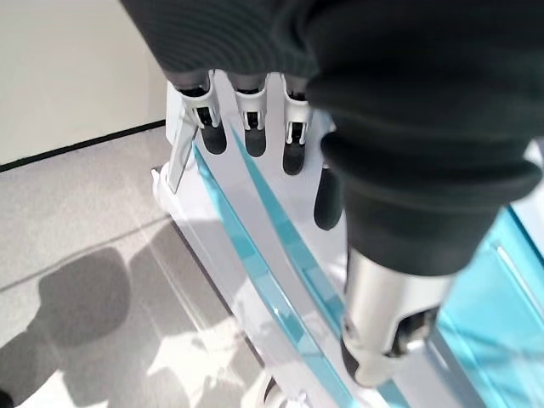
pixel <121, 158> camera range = 63.4 cm
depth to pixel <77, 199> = 58.7 cm
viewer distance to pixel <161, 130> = 68.3 cm
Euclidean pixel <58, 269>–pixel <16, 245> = 9.0 cm
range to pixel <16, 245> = 53.0 cm
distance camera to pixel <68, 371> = 51.0 cm
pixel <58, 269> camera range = 54.3 cm
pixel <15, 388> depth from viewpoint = 47.4 cm
